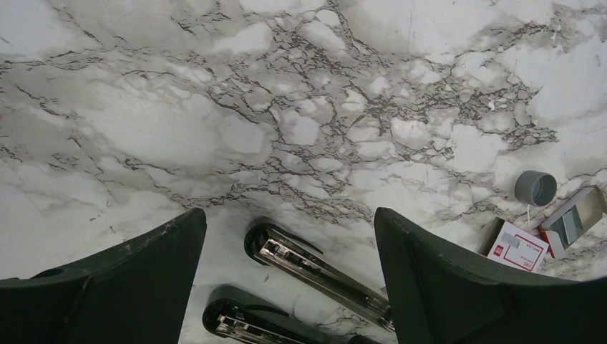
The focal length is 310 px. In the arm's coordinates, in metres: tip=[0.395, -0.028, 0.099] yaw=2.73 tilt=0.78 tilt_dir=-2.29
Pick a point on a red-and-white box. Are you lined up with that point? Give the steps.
Red-and-white box: pixel (511, 246)
Spot straight below the gripper: (263, 186)
Gap right in the picture ≈ 0.233 m
Gap up in the picture ≈ -0.069 m
Picture right, in the arm's axes = (cos(yaw), sin(yaw)) = (cos(2.73), sin(2.73)) = (-0.916, 0.400)
Picture up, in the arm's axes = (-sin(yaw), cos(yaw)) = (-0.400, -0.916)
Move = gap right × picture right + gap up × picture up = 0.233 × (-0.916, 0.400) + (-0.069) × (-0.400, -0.916) = (-0.186, 0.156) m
Goal = tip + move = (0.395, -0.028) + (-0.186, 0.156) = (0.209, 0.128) m
Length of the move = √((-0.186)² + 0.156²) = 0.243 m
Lined up (within 0.02 m)? 0.243 ≥ 0.02, so no
